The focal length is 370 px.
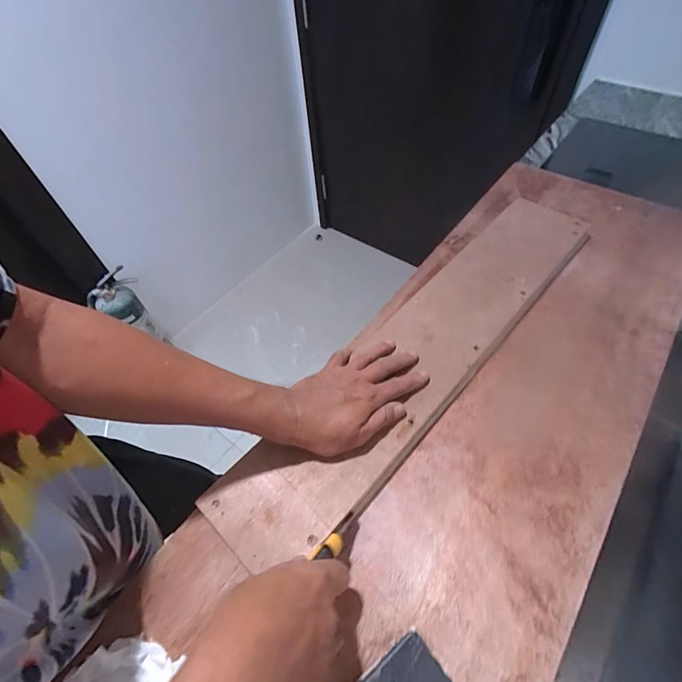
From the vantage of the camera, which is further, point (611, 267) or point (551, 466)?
point (611, 267)

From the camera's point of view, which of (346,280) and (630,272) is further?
(346,280)

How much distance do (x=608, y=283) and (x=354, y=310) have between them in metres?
1.549

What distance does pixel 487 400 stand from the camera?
44.5cm

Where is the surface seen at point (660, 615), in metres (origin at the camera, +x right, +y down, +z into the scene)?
(0.393, 0.338, 0.461)

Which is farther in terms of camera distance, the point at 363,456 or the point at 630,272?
the point at 630,272

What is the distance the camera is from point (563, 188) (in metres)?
0.675

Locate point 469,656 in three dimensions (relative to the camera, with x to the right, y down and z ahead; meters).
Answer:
(0.104, 0.258, 0.305)

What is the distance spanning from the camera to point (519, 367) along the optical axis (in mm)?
467

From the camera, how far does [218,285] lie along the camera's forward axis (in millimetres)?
2061

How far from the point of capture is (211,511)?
1.201 feet

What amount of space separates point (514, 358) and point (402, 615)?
0.310 meters

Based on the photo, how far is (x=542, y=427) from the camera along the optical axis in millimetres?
418

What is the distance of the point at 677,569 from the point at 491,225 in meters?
0.526

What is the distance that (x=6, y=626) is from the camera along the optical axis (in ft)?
0.690

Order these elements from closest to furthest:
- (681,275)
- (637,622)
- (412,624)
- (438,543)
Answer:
(412,624)
(438,543)
(637,622)
(681,275)

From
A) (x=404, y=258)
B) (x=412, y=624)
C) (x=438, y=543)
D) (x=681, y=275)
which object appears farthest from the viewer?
(x=404, y=258)

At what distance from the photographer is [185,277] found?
2.007 metres

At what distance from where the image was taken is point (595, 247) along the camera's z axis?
1.903ft

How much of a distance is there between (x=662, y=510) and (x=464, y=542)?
40.3 centimetres

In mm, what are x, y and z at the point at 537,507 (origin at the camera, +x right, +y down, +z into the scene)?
(194, 164, 368)

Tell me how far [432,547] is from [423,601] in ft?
0.147

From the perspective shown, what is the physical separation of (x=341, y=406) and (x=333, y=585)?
153 mm
